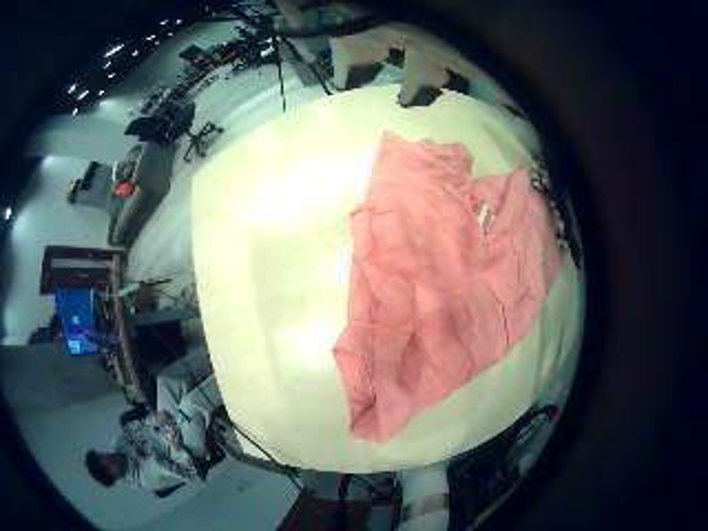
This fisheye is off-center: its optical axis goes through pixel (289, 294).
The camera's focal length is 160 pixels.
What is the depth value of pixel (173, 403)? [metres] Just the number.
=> 0.810
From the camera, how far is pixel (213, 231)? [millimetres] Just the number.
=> 322
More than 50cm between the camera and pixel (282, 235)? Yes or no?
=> no
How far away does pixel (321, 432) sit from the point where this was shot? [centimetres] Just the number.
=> 23.1
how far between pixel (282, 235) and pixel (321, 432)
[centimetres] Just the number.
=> 34.1
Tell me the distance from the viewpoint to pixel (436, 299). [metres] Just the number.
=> 0.143
